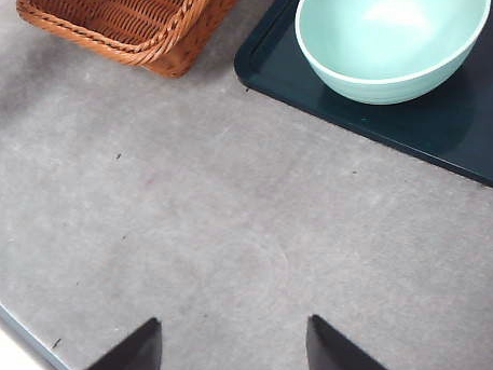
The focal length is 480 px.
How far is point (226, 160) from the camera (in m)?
0.38
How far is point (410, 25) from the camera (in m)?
0.36
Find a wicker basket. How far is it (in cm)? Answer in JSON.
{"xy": [150, 13], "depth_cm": 45.8}
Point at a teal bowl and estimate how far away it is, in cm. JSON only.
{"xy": [387, 28], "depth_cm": 36.8}
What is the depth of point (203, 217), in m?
0.36
